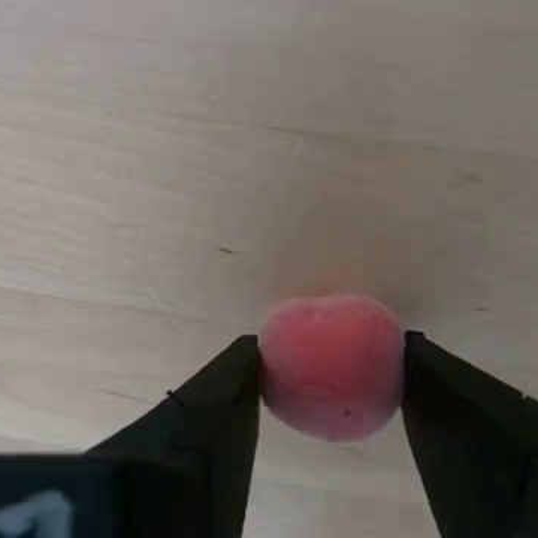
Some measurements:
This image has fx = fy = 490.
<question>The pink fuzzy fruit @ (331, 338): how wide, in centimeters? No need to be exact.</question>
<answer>3 centimeters</answer>
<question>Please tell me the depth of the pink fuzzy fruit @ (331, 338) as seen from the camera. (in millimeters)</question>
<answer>95 millimeters</answer>
